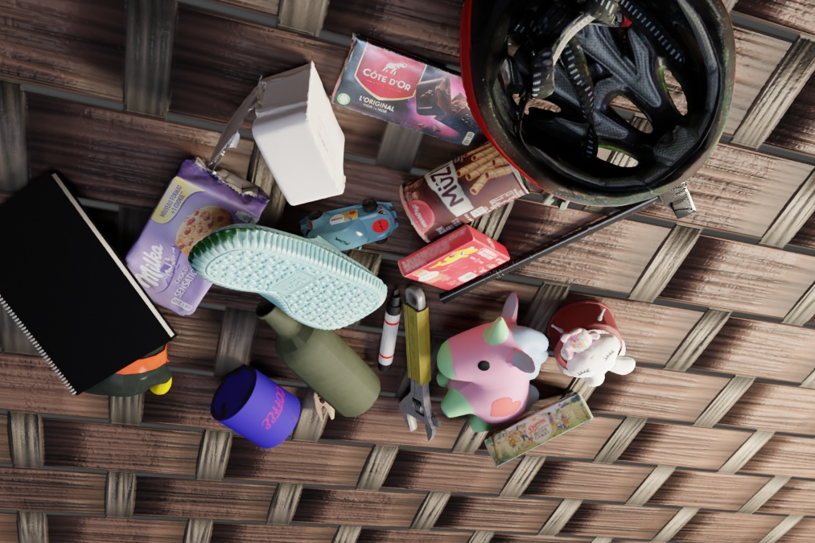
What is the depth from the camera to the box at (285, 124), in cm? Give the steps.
Edge pixels: (293, 68), (292, 205)
Real size parallel to the image plane ≈ 12.9 cm
Size in pixels = √((293 − 292)² + (205 − 68)²) = 137 px
Focal length ≈ 740 px
Depth = focal length × real size / size in pixels = 740 × 12.9 / 137 = 69.7 cm
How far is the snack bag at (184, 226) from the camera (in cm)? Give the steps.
Edge pixels: (232, 173), (154, 303)
Real size parallel to the image plane ≈ 16.2 cm
Size in pixels = √((232 − 154)² + (303 − 173)²) = 152 px
Depth = focal length × real size / size in pixels = 740 × 16.2 / 152 = 78.9 cm
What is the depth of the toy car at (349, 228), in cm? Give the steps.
Edge pixels: (303, 235), (396, 213)
Real size parallel to the image plane ≈ 10.8 cm
Size in pixels = √((396 − 303)² + (235 − 213)²) = 96 px
Depth = focal length × real size / size in pixels = 740 × 10.8 / 96 = 83.3 cm
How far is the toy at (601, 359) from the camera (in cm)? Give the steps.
Edge pixels: (559, 363), (636, 363)
Real size parallel to the image plane ≈ 9.8 cm
Size in pixels = 636 − 559 = 77 px
Depth = focal length × real size / size in pixels = 740 × 9.8 / 77 = 94.2 cm
